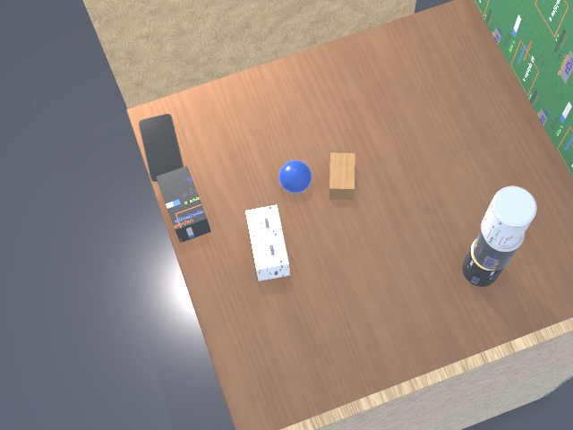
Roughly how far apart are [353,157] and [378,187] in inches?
3.52

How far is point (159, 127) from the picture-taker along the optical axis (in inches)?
73.06

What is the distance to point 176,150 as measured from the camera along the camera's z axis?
1.83 meters

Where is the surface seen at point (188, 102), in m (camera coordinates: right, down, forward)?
(-0.219, -0.251, 1.887)

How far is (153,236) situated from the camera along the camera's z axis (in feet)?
8.95

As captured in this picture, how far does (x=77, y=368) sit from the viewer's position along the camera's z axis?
256.9 cm

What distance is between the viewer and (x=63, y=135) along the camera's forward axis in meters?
2.88

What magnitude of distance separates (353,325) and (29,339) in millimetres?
1320

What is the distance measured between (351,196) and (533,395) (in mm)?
928

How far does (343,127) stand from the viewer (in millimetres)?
1851

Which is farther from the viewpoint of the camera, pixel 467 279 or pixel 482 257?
pixel 467 279

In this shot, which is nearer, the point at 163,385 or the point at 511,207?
the point at 511,207

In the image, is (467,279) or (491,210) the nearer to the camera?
(491,210)

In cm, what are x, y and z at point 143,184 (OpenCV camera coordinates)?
(-47.3, -9.9, 279.7)

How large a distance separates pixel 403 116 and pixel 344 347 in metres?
0.53

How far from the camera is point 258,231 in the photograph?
168.5 cm

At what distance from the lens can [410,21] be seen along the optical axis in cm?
195.1
